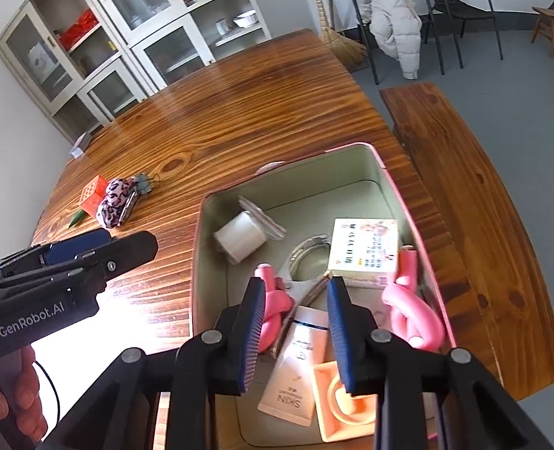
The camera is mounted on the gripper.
Prompt: How far into the scene is the spot at <431, 290>, counting from the camera? [centimetres]
Response: 16.2 cm

Prompt: Could you estimate how far the spot at <263, 15> is from the camera? [centimetres]
Response: 150.4 cm

Prompt: What's the distance to the spot at <396, 411> from the camera position? [centimetres]
Response: 4.7 cm

Prompt: Straight-line distance, the spot at <431, 290> to the spot at <396, 411>? [centimetres]
Response: 13.9 cm

Prompt: Check which of the spot at <381, 73> and the spot at <235, 286> is farther from the camera.
Response: the spot at <381, 73>

Prompt: distance from camera to the spot at <525, 250>? [centimetres]
Response: 39.7 cm

Prompt: What's the camera depth reading for the spot at <380, 359>? [centimetres]
Response: 6.9 cm

Prompt: The spot at <380, 359> and the spot at <235, 286>: distance? [centimetres]
Response: 21.0 cm

